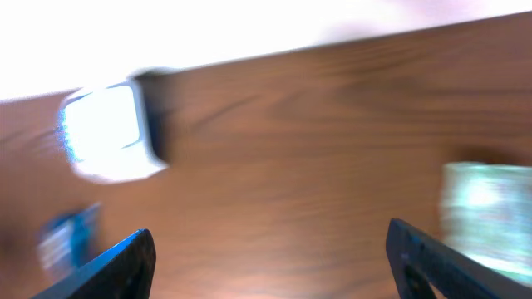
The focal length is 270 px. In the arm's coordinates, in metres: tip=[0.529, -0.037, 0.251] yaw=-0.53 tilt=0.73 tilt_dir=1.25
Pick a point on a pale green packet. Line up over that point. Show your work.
Pale green packet: at (486, 203)
Where the gripper would land: (302, 231)
Offset right in the image ≈ 0.208 m
Offset up in the image ≈ 0.033 m
Image right, in the arm's axes = (cos(yaw), sin(yaw)) = (cos(-0.53), sin(-0.53)) = (0.863, -0.506)
Image up, in the arm's axes = (-sin(yaw), cos(yaw)) = (0.506, 0.863)
Move = offset right · image right + offset up · image up = 0.208 · (0.863, -0.506) + 0.033 · (0.506, 0.863) = (0.196, -0.077) m
New position = tip + move = (0.529, -0.037) + (0.196, -0.077) = (0.725, -0.114) m
Length of the move = √(0.196² + (-0.077)²) = 0.211 m
Already lined up (within 0.02 m)? 0.211 ≥ 0.02, so no
